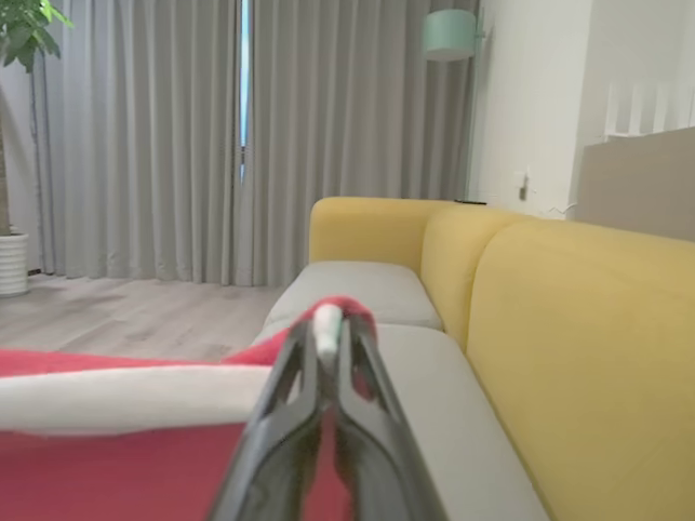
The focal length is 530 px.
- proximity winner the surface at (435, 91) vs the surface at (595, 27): surface at (595, 27)
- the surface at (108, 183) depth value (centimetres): 361
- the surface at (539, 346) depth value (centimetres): 88
